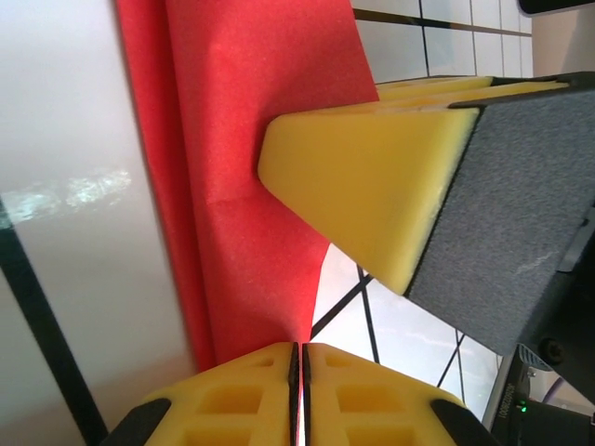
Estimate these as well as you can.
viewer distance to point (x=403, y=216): 6cm.
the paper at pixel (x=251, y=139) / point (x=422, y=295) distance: 5cm.
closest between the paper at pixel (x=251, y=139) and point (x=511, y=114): Point (x=511, y=114).
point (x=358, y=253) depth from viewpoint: 7cm.
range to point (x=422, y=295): 7cm.
